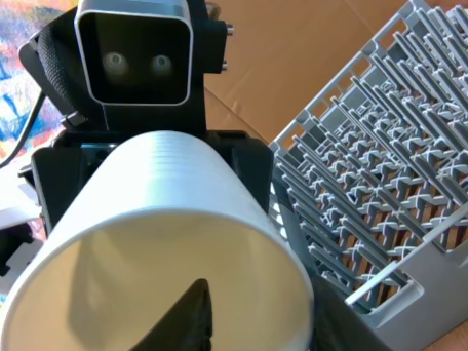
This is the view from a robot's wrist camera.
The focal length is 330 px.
Horizontally, the pale matte cup @ (164, 226) is offset from the gripper to the left.
The pale matte cup @ (164, 226) sits 12.1 cm from the camera.
In the eye-in-hand camera, the up/down gap between the gripper's aim and the pale matte cup @ (164, 226) is 0.7 cm up.
